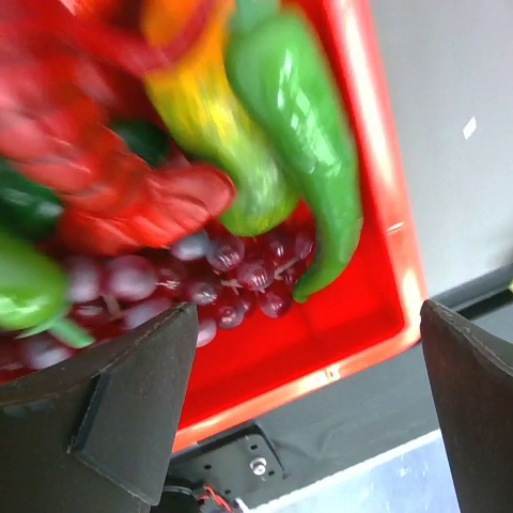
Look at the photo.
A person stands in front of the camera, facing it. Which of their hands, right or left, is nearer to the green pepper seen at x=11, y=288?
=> right
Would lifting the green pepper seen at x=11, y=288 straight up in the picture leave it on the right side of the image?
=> no
